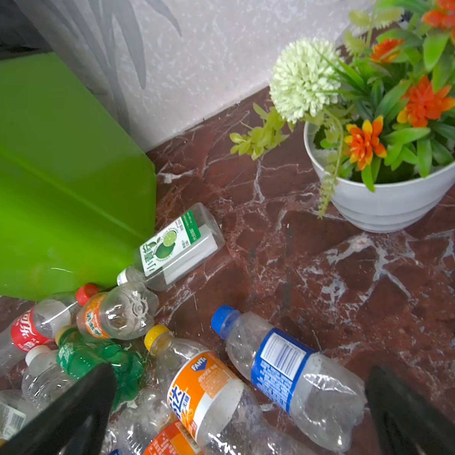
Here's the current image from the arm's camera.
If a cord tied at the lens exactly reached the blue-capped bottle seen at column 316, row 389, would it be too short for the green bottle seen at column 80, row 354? Yes
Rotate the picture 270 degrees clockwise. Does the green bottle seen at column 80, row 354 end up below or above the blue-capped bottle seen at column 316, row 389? Below
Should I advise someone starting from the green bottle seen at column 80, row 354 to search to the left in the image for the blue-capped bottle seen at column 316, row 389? No
